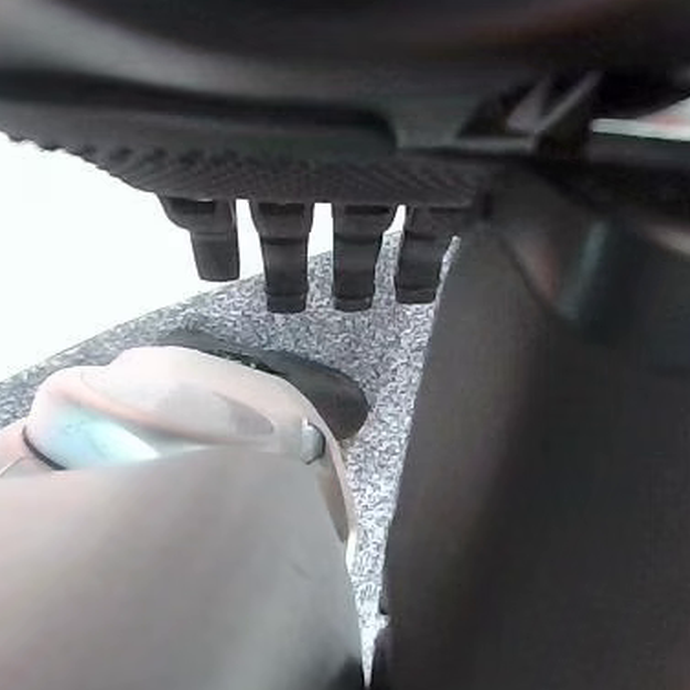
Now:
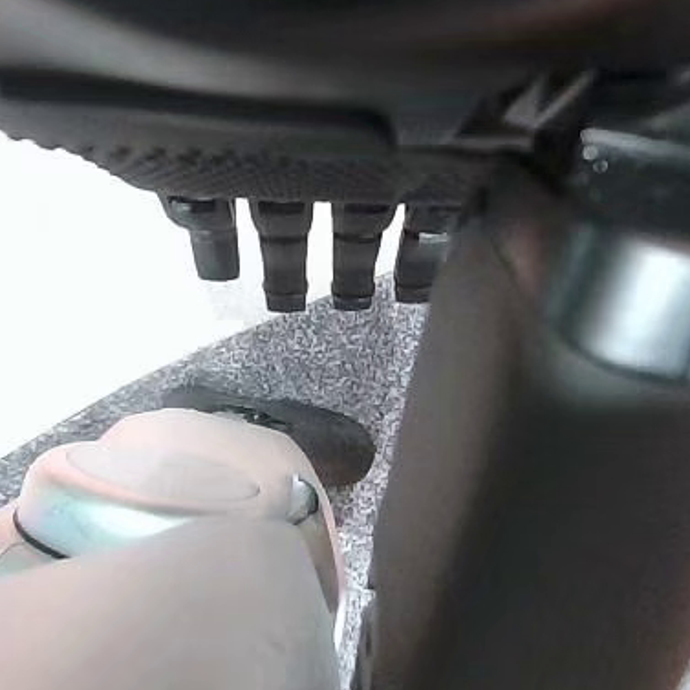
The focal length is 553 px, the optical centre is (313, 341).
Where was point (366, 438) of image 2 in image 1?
[361, 395]
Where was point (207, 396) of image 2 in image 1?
[206, 340]
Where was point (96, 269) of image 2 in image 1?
[98, 202]
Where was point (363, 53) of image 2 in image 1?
on the gripper
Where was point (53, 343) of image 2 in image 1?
[51, 274]
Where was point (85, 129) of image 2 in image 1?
on the gripper
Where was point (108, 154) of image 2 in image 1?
on the gripper
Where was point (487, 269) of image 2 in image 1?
on the gripper
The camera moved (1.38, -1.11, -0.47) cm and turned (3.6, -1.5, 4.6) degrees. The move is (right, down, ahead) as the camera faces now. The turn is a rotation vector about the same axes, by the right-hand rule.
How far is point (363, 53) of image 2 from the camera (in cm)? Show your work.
Same point in image 1: it moves with the camera, so can't triangulate
Estimated depth ≈ 4.8 cm
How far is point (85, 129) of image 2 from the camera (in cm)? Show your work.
Same point in image 1: it moves with the camera, so can't triangulate
Estimated depth ≈ 6.1 cm
